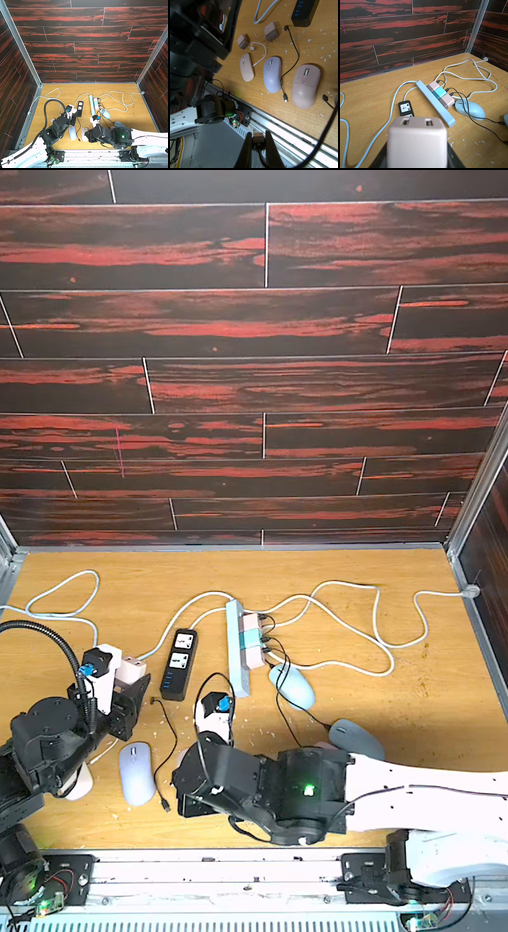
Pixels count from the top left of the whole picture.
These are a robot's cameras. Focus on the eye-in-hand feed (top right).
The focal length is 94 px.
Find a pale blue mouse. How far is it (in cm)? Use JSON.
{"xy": [470, 109], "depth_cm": 34.3}
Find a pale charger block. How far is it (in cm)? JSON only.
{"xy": [416, 139], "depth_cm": 6.2}
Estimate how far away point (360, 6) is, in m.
0.380
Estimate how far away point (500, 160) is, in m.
0.262
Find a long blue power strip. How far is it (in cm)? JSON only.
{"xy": [436, 104], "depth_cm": 34.4}
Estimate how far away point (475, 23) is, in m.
0.684
